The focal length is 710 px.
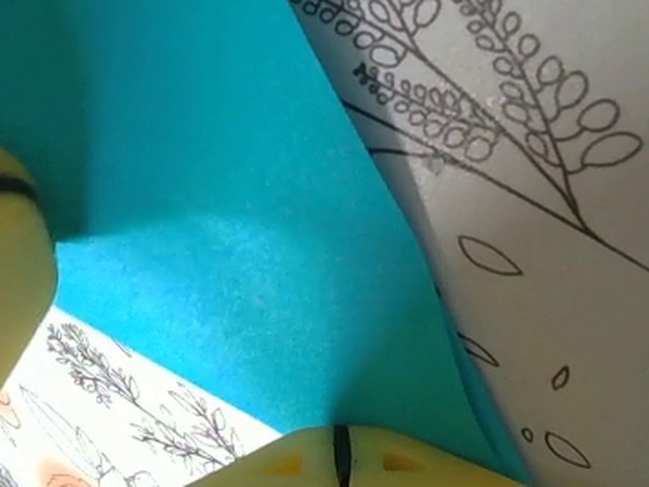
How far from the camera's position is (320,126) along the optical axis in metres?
0.069

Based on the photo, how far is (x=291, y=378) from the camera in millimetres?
92

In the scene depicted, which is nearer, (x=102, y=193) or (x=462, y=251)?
(x=462, y=251)

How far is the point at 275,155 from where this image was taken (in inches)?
2.89

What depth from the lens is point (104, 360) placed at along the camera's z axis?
125mm

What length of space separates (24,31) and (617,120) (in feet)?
0.222

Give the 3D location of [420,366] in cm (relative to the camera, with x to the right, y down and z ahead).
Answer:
(1.1, 1.3, 7.9)

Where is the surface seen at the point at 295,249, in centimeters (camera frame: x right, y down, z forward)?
(-0.3, 0.1, 7.9)

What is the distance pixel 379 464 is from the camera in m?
0.081

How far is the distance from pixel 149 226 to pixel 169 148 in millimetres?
13

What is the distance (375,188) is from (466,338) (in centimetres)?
1.9

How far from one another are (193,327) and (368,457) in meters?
0.030

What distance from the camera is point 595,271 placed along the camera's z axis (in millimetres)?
63

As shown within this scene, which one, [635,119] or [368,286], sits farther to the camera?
[368,286]

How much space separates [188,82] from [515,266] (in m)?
0.038

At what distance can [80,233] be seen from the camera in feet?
0.318

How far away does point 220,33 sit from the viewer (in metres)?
0.069

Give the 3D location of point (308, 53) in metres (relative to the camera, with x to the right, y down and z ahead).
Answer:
(-0.002, -0.018, 0.066)

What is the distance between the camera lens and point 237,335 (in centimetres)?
9.3

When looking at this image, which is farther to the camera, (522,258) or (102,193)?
(102,193)
